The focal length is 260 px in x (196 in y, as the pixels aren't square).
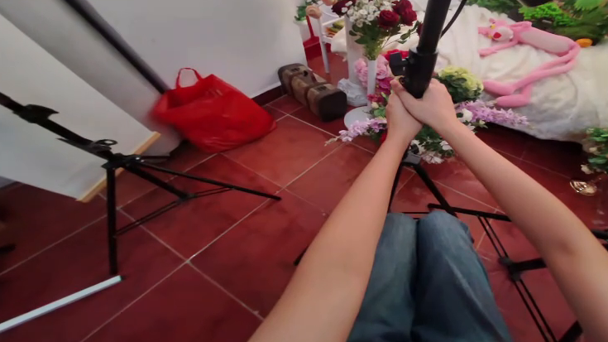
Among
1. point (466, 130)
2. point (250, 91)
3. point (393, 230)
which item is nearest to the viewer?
point (466, 130)

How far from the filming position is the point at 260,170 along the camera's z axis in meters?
1.495

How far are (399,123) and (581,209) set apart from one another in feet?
5.247

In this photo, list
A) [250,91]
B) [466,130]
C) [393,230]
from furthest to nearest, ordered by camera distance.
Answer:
[250,91] > [393,230] > [466,130]

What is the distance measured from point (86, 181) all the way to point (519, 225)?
1226 mm

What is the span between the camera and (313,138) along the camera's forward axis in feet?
5.373

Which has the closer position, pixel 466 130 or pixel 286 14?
pixel 466 130

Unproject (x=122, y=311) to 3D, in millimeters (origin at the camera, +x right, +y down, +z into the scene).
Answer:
(-515, 558, 1215)

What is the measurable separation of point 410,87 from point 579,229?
0.297m

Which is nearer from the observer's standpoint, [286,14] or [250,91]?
[286,14]

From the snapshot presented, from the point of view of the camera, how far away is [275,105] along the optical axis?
1863 millimetres

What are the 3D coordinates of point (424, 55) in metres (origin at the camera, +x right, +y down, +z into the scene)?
(0.140, -0.190, 0.280)

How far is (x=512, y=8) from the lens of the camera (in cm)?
145.4

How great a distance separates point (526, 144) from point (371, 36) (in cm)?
131.0

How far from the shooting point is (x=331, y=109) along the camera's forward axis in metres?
1.536

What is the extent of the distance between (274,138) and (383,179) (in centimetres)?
140.8

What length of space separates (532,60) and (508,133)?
1.992 ft

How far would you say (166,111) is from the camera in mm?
1421

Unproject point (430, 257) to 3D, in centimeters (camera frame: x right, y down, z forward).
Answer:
(25.1, 23.6, 53.3)

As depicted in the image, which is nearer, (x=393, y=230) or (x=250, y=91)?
(x=393, y=230)

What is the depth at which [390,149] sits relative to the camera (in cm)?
35.4

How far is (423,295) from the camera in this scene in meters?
0.505

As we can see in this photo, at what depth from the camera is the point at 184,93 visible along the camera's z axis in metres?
1.442
